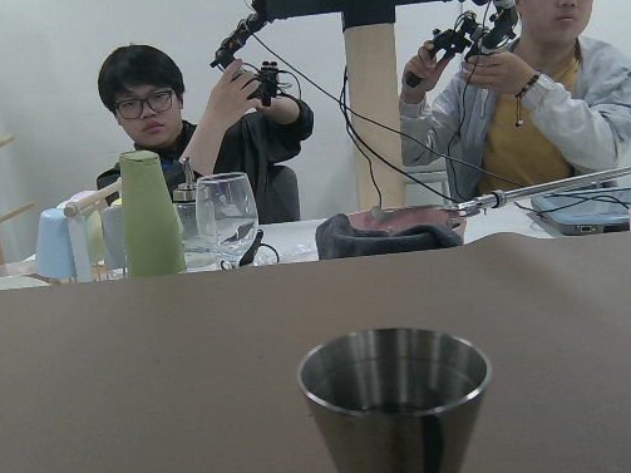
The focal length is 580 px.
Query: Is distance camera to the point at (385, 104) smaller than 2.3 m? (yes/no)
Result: Yes
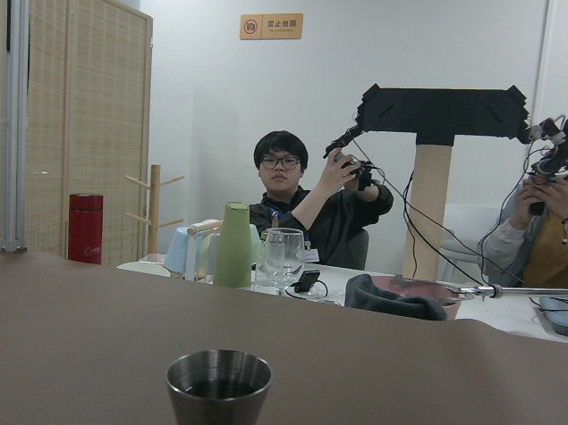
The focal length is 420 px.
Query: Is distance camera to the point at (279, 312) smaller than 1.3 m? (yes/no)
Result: Yes
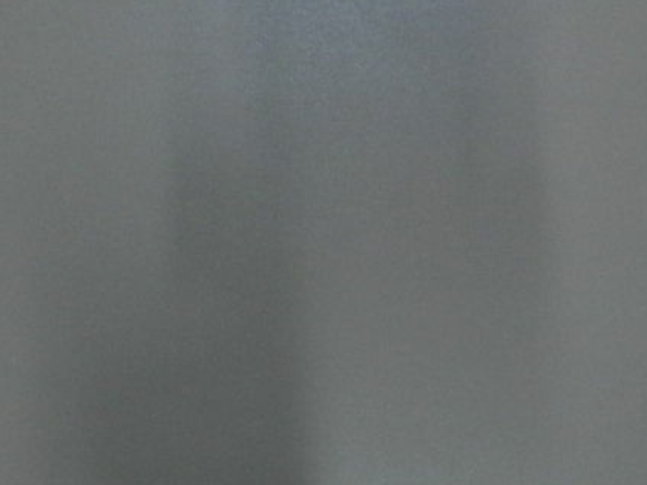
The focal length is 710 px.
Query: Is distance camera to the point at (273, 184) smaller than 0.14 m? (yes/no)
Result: No
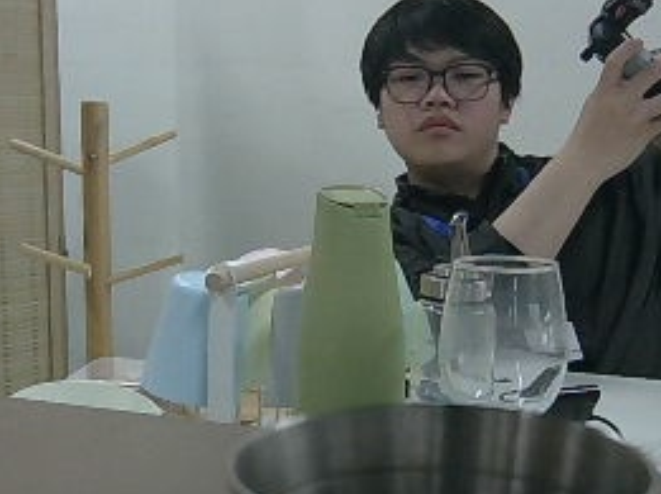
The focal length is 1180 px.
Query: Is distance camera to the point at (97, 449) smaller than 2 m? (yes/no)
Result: Yes
